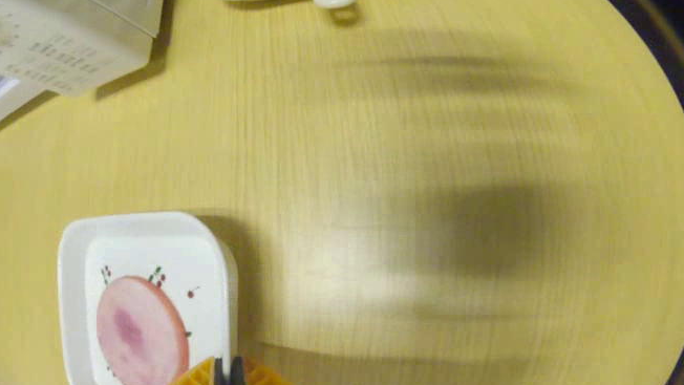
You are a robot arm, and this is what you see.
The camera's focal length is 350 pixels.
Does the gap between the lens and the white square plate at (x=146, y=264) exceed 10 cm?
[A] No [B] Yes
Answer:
B
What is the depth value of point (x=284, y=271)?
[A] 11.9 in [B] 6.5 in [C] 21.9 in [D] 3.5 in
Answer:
B
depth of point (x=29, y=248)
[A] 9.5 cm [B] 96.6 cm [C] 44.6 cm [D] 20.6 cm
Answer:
D
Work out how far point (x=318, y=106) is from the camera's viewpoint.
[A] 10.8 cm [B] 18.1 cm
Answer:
B
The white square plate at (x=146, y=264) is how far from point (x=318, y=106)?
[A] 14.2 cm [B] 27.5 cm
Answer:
A
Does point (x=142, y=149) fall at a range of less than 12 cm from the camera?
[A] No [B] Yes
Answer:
A
